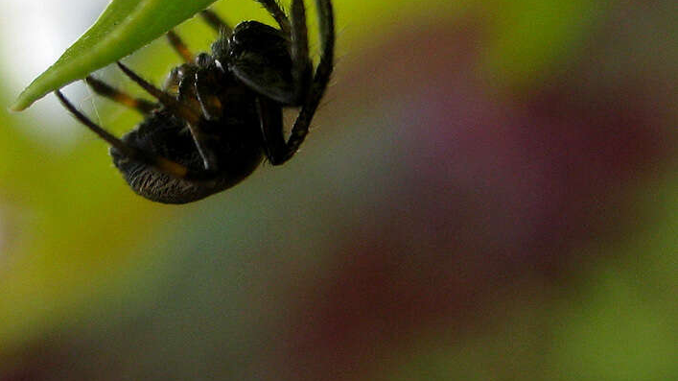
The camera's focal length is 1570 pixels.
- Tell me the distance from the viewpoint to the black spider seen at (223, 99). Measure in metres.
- ~0.060 meters
